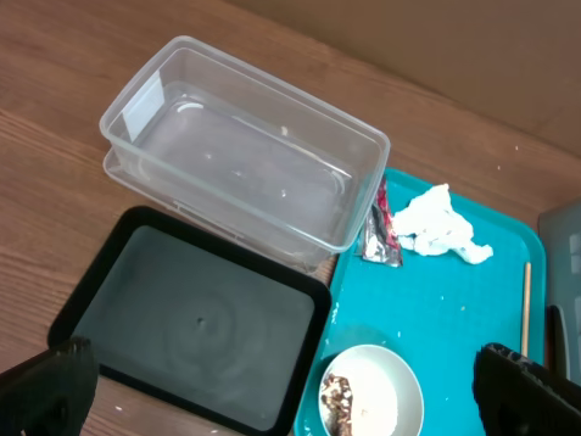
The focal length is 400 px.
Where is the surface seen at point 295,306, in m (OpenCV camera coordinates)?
(0.006, 0.111, 0.497)

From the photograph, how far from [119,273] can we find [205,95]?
28.1 cm

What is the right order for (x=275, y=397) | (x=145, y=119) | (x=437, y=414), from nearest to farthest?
(x=275, y=397)
(x=437, y=414)
(x=145, y=119)

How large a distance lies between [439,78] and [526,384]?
2.312 feet

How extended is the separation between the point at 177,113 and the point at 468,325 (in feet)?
1.655

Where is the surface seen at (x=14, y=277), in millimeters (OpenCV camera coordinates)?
(-314, 67, 443)

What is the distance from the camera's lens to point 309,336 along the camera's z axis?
0.483 meters

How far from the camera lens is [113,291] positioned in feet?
1.506

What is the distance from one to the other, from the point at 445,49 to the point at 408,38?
0.201 ft

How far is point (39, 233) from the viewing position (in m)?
0.469

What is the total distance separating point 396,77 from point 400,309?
0.420 m

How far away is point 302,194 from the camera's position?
56.6cm

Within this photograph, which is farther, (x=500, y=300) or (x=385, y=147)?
(x=500, y=300)

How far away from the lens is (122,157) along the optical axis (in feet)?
1.553

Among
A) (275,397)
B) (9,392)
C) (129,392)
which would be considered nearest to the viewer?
(9,392)

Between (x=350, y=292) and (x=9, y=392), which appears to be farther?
(x=350, y=292)

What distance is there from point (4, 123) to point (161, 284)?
306 millimetres

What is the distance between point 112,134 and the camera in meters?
0.433

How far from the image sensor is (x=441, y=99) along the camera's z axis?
71.4 centimetres

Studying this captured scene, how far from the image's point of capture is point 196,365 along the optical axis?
1.463ft

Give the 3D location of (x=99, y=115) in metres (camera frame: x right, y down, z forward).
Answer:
(-0.268, -0.144, 0.551)

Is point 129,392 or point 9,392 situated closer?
point 9,392

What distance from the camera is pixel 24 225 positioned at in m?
0.468
